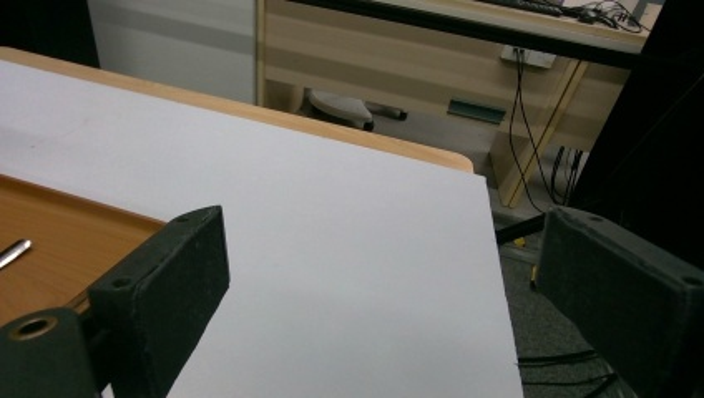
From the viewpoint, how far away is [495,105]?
135.8cm

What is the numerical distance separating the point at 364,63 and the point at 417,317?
4.276ft

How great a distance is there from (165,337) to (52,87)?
0.539m

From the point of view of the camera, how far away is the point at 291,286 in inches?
9.56

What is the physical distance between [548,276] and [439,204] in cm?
26.7

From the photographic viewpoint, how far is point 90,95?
1.461ft

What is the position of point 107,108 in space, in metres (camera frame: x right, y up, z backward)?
(-0.289, 0.107, -0.425)

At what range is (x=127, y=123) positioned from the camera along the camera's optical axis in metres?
0.401

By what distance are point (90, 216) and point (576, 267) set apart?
11.98 inches

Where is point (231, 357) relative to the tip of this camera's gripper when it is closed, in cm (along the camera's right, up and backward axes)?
(-7.4, -8.0, -8.3)

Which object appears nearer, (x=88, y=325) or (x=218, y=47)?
(x=88, y=325)

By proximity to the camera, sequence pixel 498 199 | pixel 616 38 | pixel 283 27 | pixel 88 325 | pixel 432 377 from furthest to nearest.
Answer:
pixel 498 199 → pixel 283 27 → pixel 616 38 → pixel 432 377 → pixel 88 325

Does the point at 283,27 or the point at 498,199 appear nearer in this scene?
the point at 283,27

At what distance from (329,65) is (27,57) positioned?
1.009 meters

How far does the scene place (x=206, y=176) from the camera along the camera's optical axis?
1.107ft

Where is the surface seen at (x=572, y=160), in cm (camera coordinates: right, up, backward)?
(93.3, 16.4, -151.1)

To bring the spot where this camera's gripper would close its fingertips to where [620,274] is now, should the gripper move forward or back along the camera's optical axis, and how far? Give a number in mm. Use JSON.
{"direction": "back", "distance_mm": 41}

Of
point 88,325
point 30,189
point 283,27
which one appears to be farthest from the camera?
point 283,27

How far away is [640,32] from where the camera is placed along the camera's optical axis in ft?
3.898

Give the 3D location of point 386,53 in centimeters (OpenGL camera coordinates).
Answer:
(13.3, 54.5, -135.1)

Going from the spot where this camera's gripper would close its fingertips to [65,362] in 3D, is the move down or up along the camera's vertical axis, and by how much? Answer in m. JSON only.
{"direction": "down", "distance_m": 0.016}

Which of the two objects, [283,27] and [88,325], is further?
[283,27]

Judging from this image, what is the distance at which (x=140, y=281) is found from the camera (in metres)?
0.062

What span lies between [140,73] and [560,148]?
71.84 inches

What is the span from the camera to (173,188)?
315 mm

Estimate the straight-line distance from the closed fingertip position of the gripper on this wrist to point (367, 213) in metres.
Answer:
0.215

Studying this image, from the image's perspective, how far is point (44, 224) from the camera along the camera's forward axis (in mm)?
253
